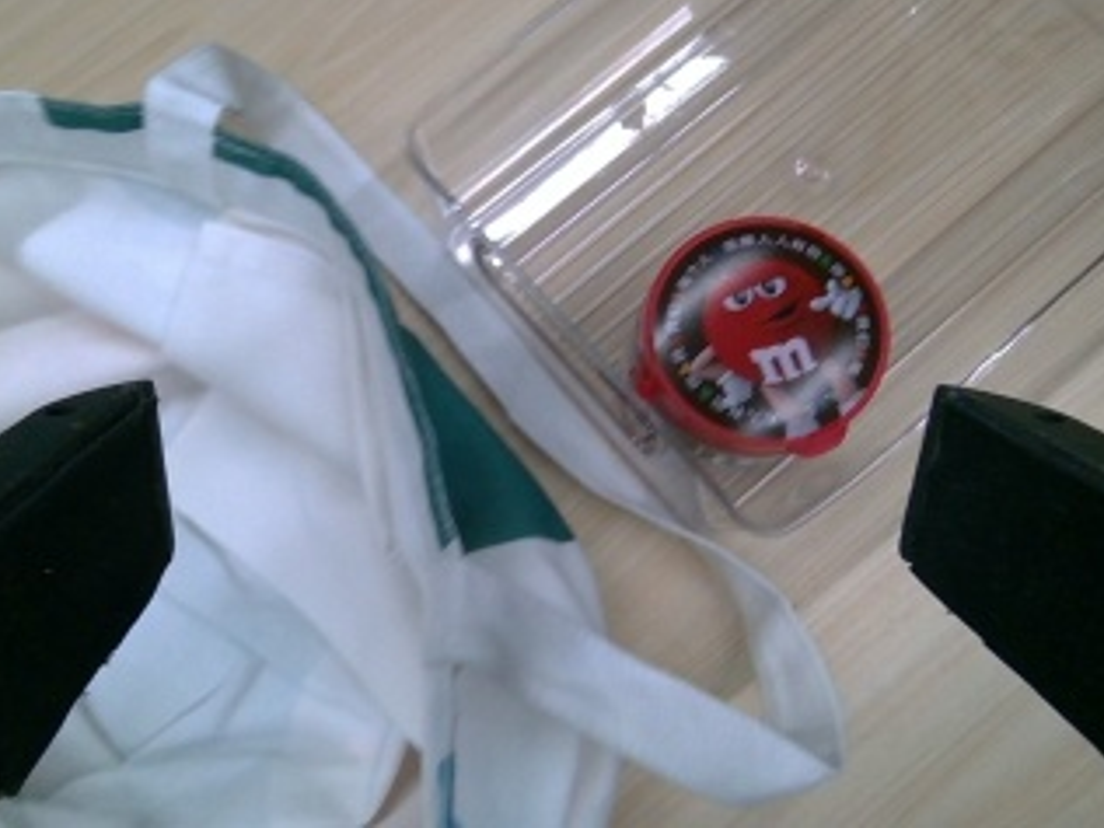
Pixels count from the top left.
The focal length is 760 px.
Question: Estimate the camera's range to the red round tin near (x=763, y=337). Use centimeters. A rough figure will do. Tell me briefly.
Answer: The red round tin near (x=763, y=337) sits 20 centimeters from the camera.

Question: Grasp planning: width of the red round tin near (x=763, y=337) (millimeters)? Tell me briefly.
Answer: Measured across, the red round tin near (x=763, y=337) comes to 62 millimeters.

